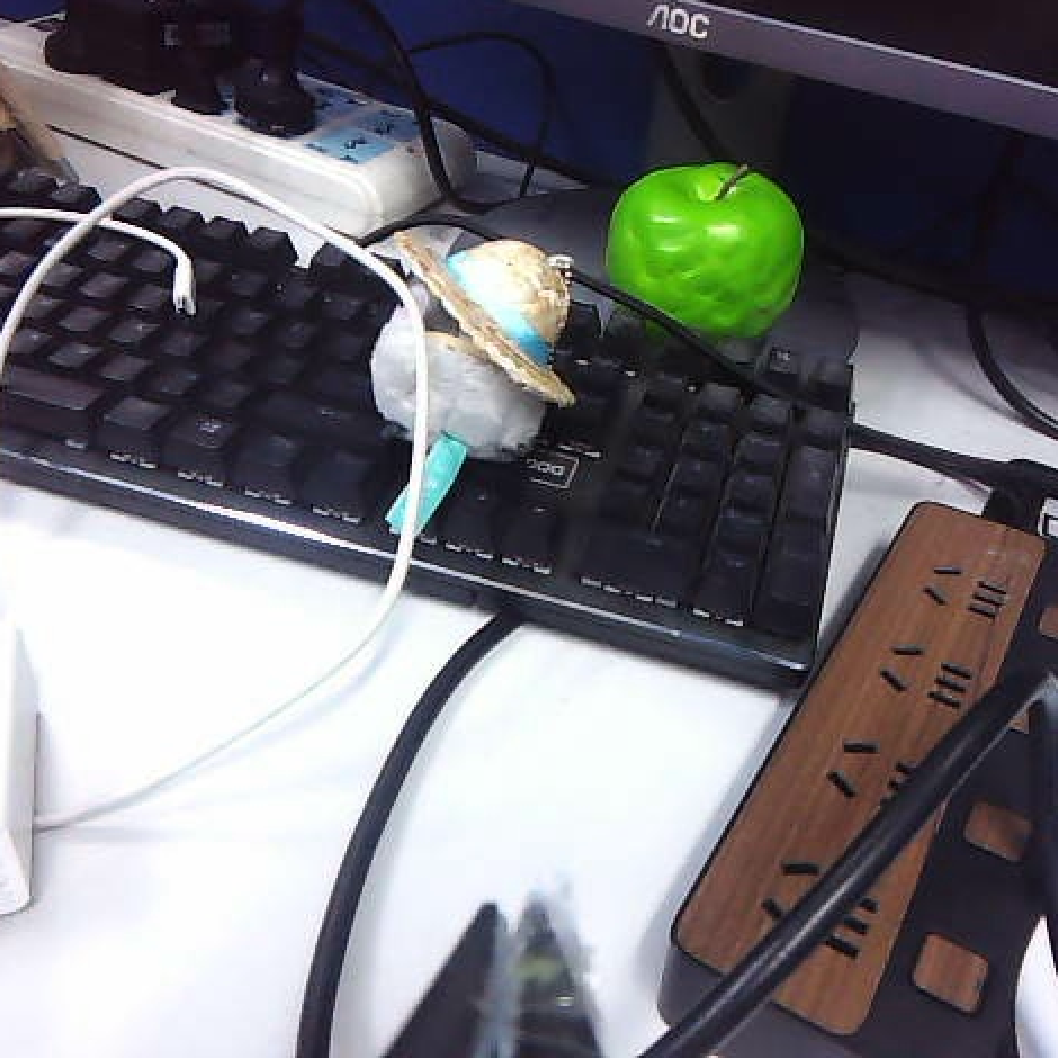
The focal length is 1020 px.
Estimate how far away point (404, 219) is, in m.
0.517
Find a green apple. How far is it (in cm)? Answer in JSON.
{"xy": [705, 237], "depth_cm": 38.9}
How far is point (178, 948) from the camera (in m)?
0.240
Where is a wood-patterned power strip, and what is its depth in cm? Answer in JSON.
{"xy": [969, 602], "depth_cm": 31.5}
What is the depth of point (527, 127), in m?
0.586
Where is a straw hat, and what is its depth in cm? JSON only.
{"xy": [498, 287], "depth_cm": 30.3}
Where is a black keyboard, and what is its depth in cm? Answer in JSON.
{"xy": [660, 527], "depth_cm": 31.9}
